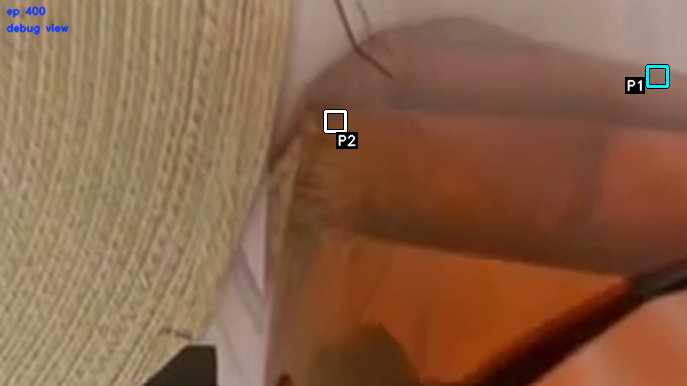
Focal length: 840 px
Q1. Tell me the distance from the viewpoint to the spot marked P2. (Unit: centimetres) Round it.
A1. about 16 centimetres

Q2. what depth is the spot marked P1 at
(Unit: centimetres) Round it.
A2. about 17 centimetres

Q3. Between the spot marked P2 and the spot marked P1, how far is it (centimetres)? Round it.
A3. about 6 centimetres

